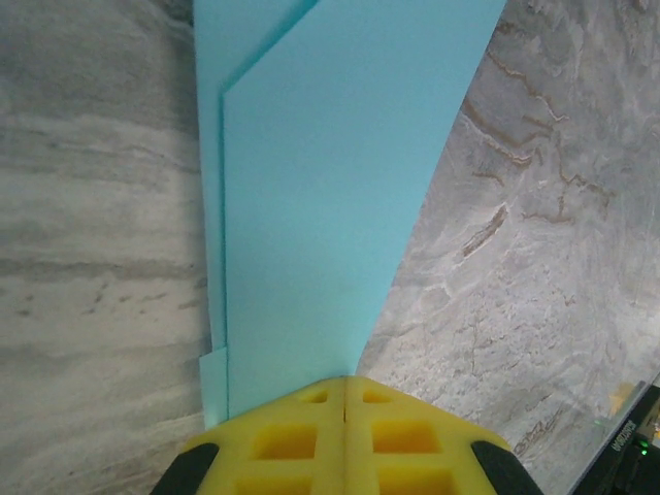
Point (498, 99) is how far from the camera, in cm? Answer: 11.1
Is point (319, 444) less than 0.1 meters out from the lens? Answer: Yes
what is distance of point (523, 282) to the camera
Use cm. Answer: 14.6
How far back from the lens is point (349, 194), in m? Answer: 0.079
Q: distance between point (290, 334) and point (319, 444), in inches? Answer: 0.9
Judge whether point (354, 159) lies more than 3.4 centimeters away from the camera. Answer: Yes
